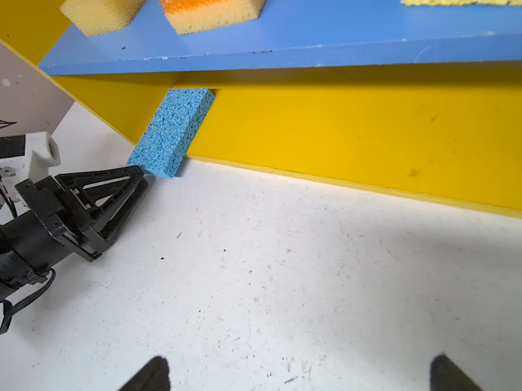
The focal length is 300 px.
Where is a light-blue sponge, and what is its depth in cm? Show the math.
Position in the image: (164, 142)
Edge pixels: (148, 173), (192, 89)
Size in pixels = √((192 − 148)² + (173 − 89)²) = 95 px
True size ≈ 12.1 cm
Distance = focal length × true size / size in pixels = 300 × 12.1 / 95 = 38.2 cm
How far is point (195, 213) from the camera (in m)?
0.336
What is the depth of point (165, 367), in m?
0.095
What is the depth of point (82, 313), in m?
0.335
